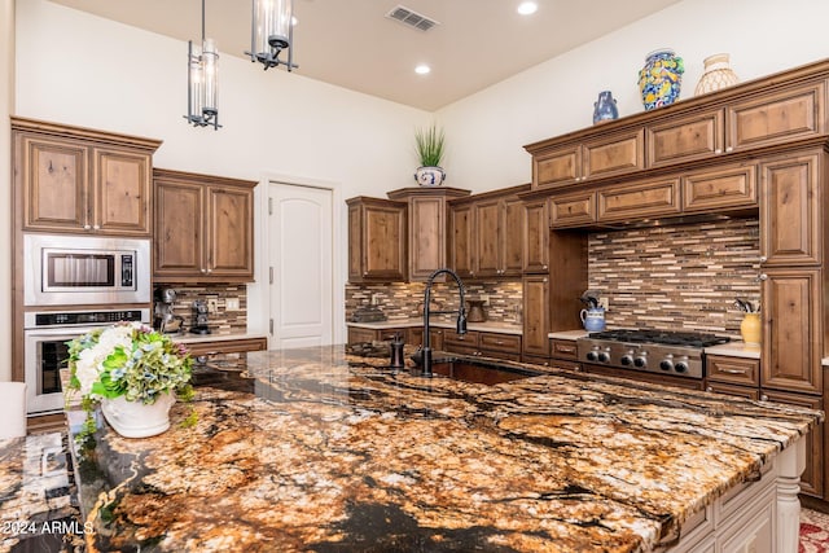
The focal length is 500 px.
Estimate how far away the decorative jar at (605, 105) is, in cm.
392.4
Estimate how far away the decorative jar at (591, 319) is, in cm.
410.2
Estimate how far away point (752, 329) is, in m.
3.24
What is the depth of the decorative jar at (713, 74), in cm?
333.8
